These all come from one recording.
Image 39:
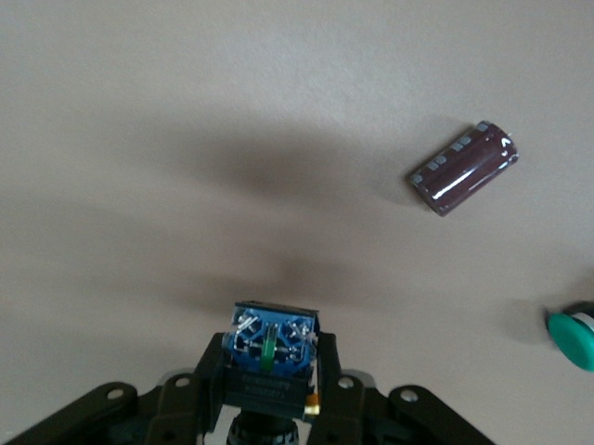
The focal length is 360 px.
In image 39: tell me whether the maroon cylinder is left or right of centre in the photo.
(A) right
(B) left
A

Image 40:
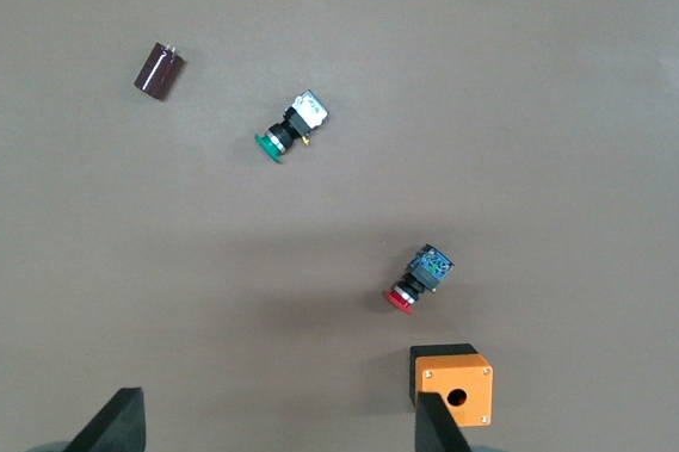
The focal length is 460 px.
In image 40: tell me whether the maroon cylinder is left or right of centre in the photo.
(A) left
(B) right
A

